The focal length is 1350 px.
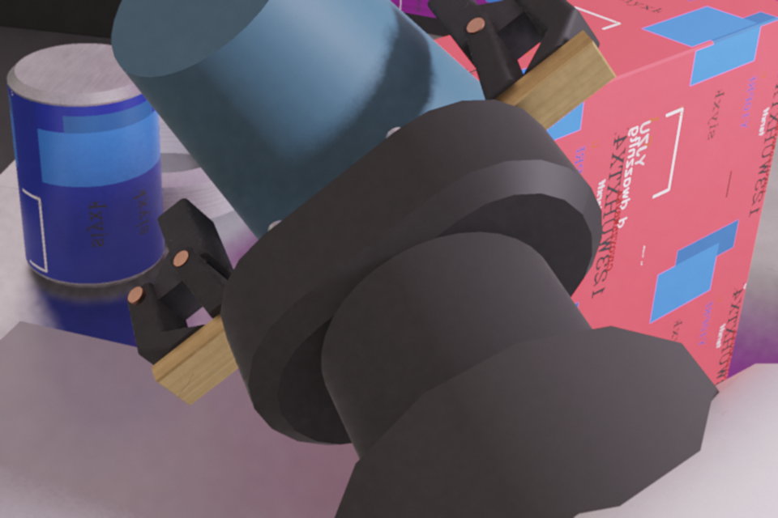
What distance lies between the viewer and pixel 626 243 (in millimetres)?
472

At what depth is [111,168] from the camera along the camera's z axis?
2.207 feet

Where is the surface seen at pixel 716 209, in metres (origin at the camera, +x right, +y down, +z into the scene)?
(0.123, -0.019, 0.507)

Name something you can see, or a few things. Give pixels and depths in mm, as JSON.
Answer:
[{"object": "can", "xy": [85, 167], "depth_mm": 667}]

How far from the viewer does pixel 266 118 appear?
12.69 inches

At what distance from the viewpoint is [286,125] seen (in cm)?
32.5

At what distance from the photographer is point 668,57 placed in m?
0.444

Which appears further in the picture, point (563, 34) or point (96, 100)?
point (96, 100)

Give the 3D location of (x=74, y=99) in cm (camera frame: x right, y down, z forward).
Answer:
(-15.1, -7.7, 65.1)

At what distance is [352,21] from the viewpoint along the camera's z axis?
326 mm

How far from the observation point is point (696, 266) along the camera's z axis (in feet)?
1.690

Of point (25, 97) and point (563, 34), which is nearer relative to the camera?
point (563, 34)

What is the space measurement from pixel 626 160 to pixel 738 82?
0.062 meters

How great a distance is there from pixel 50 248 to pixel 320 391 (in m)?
0.434

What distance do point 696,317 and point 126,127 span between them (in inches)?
11.74

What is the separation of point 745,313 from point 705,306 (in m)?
0.191

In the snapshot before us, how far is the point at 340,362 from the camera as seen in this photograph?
270 millimetres

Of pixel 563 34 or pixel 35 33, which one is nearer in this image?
pixel 563 34
